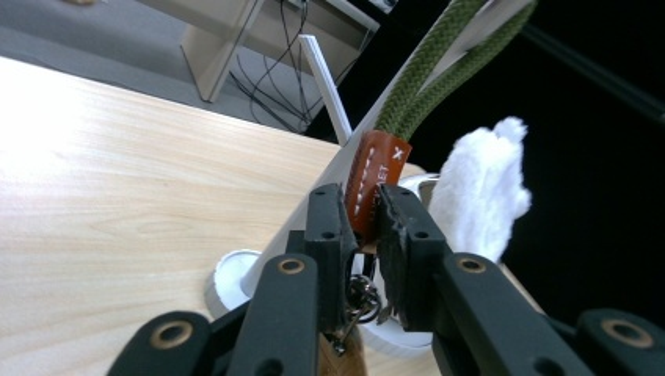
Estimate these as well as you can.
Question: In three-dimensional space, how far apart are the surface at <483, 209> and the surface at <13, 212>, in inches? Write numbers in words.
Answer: Ten inches

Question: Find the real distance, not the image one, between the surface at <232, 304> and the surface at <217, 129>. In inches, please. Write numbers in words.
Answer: Eight inches

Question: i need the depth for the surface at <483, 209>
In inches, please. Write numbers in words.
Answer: Eight inches

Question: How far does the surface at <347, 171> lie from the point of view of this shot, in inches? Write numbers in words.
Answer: Seven inches

